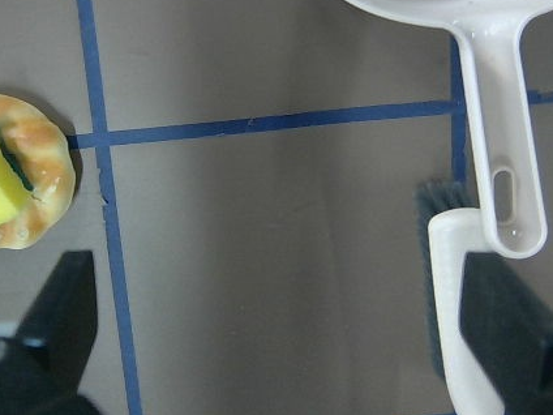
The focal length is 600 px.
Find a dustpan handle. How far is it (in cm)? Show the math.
Position in the image: (489, 51)
Edges: (487, 24), (518, 258)
Size in the image = √((518 - 487)² + (258 - 24)²) = 236 px
True size ≈ 12.4 cm
Distance from the camera = focal length × true size / size in the image = 600 × 12.4 / 236 = 31.5 cm
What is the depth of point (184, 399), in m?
0.420
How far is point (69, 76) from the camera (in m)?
0.384
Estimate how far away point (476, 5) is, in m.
0.345
